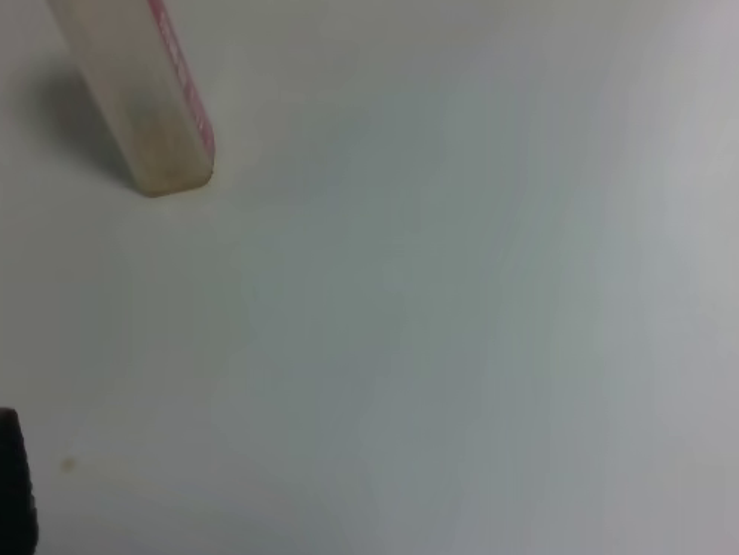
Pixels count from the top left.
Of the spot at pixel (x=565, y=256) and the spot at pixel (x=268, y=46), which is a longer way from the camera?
The spot at pixel (x=268, y=46) sits farther back.
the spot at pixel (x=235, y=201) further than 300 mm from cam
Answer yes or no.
Yes
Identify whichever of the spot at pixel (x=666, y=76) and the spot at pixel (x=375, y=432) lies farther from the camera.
The spot at pixel (x=666, y=76) is deeper.
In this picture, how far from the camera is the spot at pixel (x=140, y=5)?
Close to 347 mm.
